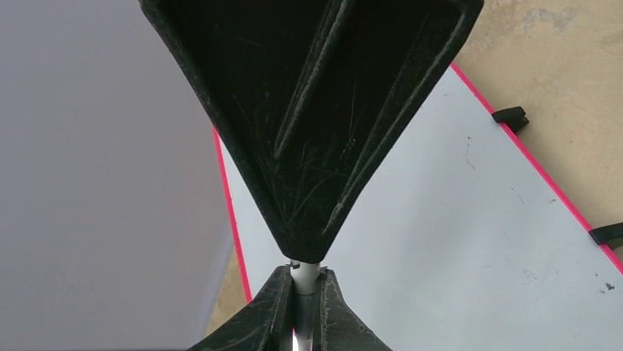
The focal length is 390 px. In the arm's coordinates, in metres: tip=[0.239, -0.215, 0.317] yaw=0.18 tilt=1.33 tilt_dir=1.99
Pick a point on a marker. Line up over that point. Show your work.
Marker: pixel (306, 272)
Going straight down, the gripper lands at: (514, 326)
Offset right in the picture ≈ 0.017 m, ignoring height (the point only appears left of the landing spot because of the viewpoint)
Offset up in the picture ≈ -0.004 m
Picture right, in the arm's axes = (cos(yaw), sin(yaw)) = (cos(0.18), sin(0.18)) = (0.984, 0.179)
Picture up, in the arm's axes = (-sin(yaw), cos(yaw)) = (-0.179, 0.984)
Move = offset right · picture right + offset up · picture up = 0.017 · (0.984, 0.179) + (-0.004) · (-0.179, 0.984) = (0.017, -0.001) m
New position = tip + move = (0.239, -0.215) + (0.017, -0.001) = (0.256, -0.216) m
Length of the move = √(0.017² + (-0.001)²) = 0.017 m
Lined up before the move (within 0.02 m)? 0.017 < 0.02, so yes
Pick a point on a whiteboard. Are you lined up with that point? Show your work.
Whiteboard: pixel (481, 280)
Going straight down, the gripper lands at: (514, 326)
Offset right in the picture ≈ -0.018 m
Offset up in the picture ≈ 0.039 m
Picture right, in the arm's axes = (cos(yaw), sin(yaw)) = (cos(0.18), sin(0.18)) = (0.984, 0.179)
Picture up, in the arm's axes = (-sin(yaw), cos(yaw)) = (-0.179, 0.984)
Move = offset right · picture right + offset up · picture up = -0.018 · (0.984, 0.179) + 0.039 · (-0.179, 0.984) = (-0.025, 0.035) m
New position = tip + move = (0.239, -0.215) + (-0.025, 0.035) = (0.214, -0.180) m
Length of the move = √((-0.025)² + 0.035²) = 0.043 m
Lined up (within 0.02 m)? 0.043 ≥ 0.02, so no
